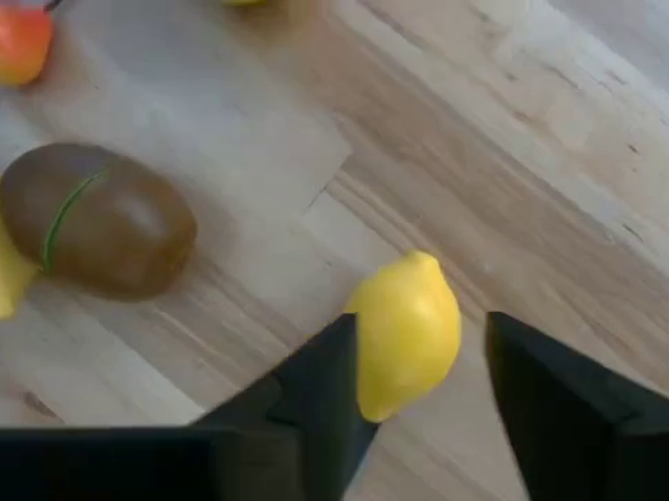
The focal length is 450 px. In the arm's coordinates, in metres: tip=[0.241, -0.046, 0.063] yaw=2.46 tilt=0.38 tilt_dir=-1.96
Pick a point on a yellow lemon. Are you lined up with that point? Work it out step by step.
Yellow lemon: at (406, 334)
Going straight down, the gripper lands at: (433, 308)
Gap right in the picture: about -0.009 m
Gap up in the picture: about -0.008 m
Picture right, in the arm's axes = (cos(yaw), sin(yaw)) = (cos(2.46), sin(2.46)) = (-0.777, 0.630)
Picture up, in the arm's axes = (-sin(yaw), cos(yaw)) = (-0.630, -0.777)
Move = gap right * picture right + gap up * picture up = -0.009 * (-0.777, 0.630) + (-0.008) * (-0.630, -0.777) = (0.012, 0.001) m
Target = tip + move = (0.241, -0.046) + (0.012, 0.001) = (0.253, -0.045) m
Distance to move = sqrt(0.012^2 + 0.001^2) = 0.012 m
Lined up (within 0.02 m)? 0.012 < 0.02, so yes
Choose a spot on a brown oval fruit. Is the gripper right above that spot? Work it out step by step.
Brown oval fruit: at (96, 220)
Going straight down, the gripper lands at: (433, 308)
Gap right in the picture: about -0.111 m
Gap up in the picture: about 0.029 m
Picture right, in the arm's axes = (cos(yaw), sin(yaw)) = (cos(2.46), sin(2.46)) = (-0.777, 0.630)
Picture up, in the arm's axes = (-sin(yaw), cos(yaw)) = (-0.630, -0.777)
Move = gap right * picture right + gap up * picture up = -0.111 * (-0.777, 0.630) + 0.029 * (-0.630, -0.777) = (0.068, -0.092) m
Target = tip + move = (0.241, -0.046) + (0.068, -0.092) = (0.309, -0.138) m
Distance to move = sqrt(0.068^2 + (-0.092)^2) = 0.114 m
Lined up (within 0.02 m)? 0.114 >= 0.02, so no
